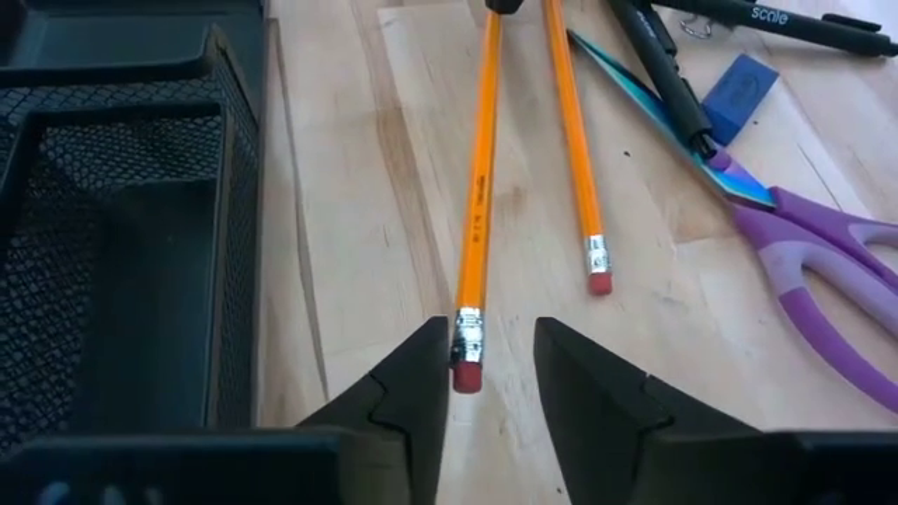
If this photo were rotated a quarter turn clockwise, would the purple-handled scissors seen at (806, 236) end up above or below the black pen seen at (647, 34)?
Below.
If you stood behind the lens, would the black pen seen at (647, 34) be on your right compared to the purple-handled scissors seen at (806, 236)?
No.
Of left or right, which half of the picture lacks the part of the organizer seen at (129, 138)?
Right.
